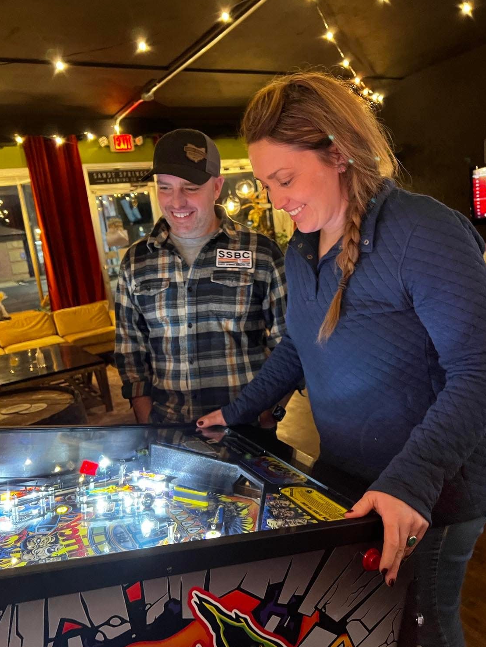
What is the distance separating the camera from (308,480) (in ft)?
3.32

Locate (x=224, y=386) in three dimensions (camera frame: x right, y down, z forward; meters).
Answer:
(-0.06, 0.21, 1.79)

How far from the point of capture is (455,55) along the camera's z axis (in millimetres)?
6326

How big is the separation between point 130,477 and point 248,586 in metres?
0.51

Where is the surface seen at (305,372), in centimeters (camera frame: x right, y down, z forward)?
(14, 11, 120)

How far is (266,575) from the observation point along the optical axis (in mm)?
776

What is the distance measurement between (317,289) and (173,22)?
3.91 meters

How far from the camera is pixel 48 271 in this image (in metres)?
7.27

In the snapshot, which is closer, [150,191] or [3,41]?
[3,41]

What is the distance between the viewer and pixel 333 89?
1029 mm

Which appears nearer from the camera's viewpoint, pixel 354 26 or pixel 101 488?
pixel 101 488

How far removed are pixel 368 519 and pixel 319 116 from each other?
707mm

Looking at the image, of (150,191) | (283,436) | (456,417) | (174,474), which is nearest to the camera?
(456,417)

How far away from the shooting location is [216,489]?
1126mm

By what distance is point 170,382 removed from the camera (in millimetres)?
1814

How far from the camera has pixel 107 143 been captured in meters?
7.48

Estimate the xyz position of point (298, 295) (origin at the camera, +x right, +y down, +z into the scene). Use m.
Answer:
(0.12, -0.06, 1.19)

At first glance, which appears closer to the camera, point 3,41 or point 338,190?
point 338,190

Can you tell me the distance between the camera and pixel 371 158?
105 cm

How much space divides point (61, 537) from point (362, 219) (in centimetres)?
82

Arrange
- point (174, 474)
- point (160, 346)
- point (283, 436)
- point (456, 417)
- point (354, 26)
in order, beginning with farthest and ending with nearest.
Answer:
1. point (354, 26)
2. point (283, 436)
3. point (160, 346)
4. point (174, 474)
5. point (456, 417)

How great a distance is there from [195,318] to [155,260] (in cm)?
24

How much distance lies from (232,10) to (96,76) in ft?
6.08
